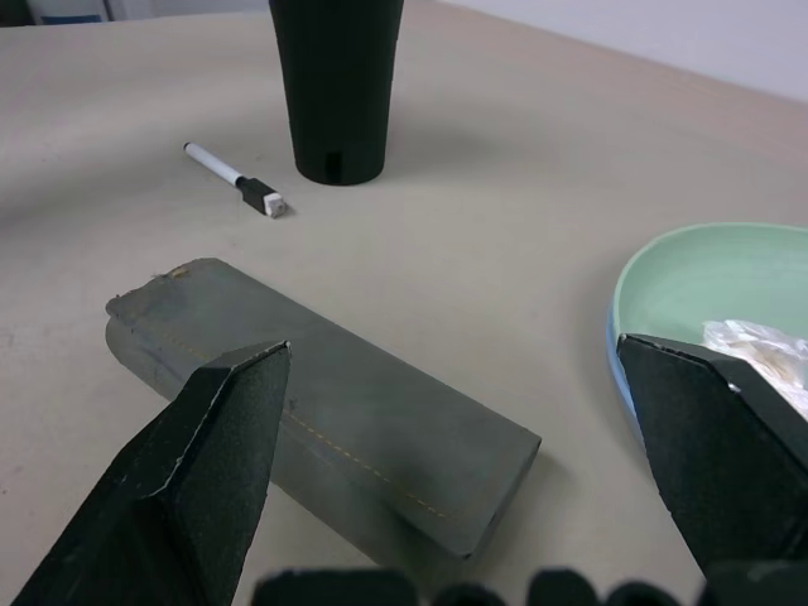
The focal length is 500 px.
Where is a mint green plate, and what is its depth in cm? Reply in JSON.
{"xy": [700, 274], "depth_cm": 23.5}
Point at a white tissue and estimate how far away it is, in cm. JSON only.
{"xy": [775, 354], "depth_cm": 20.0}
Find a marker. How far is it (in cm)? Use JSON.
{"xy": [256, 192], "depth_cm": 28.5}
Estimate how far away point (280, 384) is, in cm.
10.1
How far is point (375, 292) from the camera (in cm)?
23.7
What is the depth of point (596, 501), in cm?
15.9
